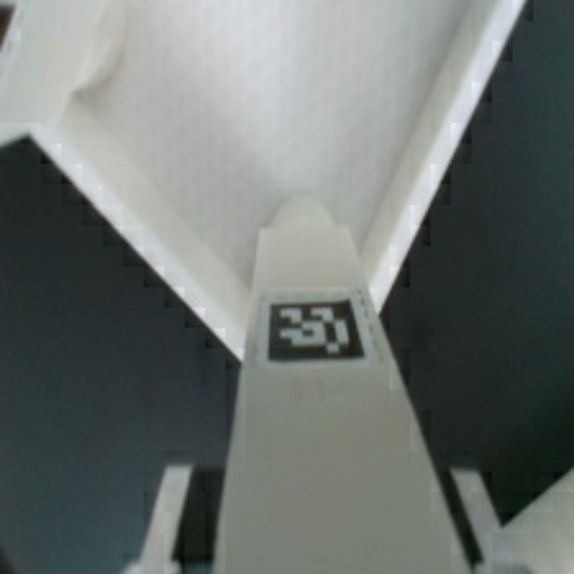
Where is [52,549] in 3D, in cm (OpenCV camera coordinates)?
(-12.1, 7.7, 20.6)

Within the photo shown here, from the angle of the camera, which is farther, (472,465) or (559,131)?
(472,465)

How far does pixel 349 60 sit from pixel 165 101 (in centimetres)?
7.4

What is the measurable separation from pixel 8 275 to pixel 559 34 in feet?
0.775

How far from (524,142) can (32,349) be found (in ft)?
0.720

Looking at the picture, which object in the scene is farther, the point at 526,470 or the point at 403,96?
the point at 526,470

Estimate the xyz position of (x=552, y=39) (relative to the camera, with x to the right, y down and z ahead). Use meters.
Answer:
(0.101, -0.053, 0.157)

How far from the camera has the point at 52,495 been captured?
20.0cm

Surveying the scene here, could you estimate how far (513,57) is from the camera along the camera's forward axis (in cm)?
15.9

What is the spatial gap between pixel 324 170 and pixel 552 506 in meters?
0.134

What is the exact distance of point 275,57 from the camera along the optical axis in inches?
6.29

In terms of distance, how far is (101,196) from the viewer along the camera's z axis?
155mm

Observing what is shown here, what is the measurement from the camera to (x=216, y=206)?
0.171 metres

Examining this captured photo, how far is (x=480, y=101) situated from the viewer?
162 millimetres

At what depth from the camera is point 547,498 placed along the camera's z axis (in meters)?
0.187

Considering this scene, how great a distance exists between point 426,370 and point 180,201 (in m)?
0.116

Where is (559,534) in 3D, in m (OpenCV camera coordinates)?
(0.115, 0.061, 0.174)

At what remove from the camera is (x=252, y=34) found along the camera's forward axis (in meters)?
0.158

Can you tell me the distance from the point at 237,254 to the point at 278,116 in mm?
38

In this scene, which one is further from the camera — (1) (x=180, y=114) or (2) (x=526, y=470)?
(2) (x=526, y=470)

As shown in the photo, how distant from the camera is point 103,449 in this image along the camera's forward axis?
0.638 feet
